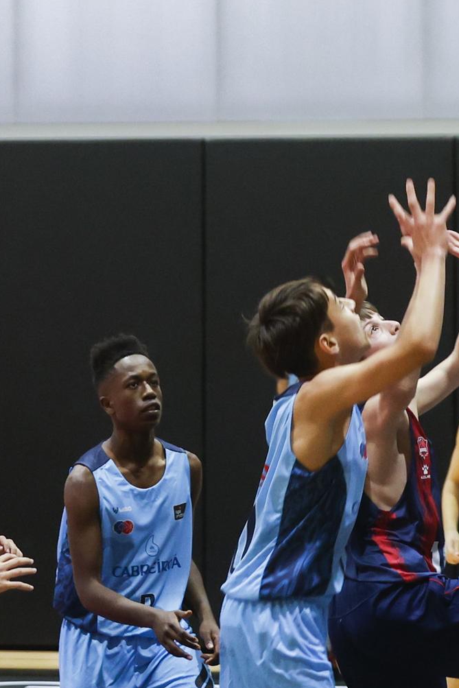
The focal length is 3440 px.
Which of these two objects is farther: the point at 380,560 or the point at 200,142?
the point at 200,142

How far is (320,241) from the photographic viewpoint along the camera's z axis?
60.0 feet

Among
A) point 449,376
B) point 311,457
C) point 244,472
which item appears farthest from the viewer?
point 244,472

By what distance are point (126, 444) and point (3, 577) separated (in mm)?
2412

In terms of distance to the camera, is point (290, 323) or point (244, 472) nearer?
point (290, 323)

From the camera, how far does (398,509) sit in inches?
323

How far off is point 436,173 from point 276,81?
1.29 metres

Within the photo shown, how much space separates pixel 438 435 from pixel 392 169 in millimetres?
1428

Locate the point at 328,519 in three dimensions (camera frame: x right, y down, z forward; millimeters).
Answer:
(206, 365, 7167)

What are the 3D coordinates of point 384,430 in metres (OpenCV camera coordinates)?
(0.36, 0.20, 8.09)

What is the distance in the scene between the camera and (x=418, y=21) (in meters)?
18.7

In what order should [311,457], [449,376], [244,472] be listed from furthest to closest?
[244,472], [449,376], [311,457]

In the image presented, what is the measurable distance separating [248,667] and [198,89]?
39.3ft

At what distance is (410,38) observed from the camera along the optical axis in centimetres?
1872

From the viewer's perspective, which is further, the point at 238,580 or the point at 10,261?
the point at 10,261

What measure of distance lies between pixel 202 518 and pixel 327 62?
2.64 m

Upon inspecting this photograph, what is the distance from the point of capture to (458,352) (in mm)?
8658

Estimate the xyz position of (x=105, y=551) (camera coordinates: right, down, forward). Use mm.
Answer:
(-338, 566, 9388)

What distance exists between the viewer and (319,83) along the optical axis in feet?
61.8

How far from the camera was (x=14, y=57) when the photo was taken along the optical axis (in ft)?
63.0

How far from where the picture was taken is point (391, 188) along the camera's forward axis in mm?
18147

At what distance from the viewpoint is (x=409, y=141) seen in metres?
18.1

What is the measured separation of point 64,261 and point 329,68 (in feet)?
5.92
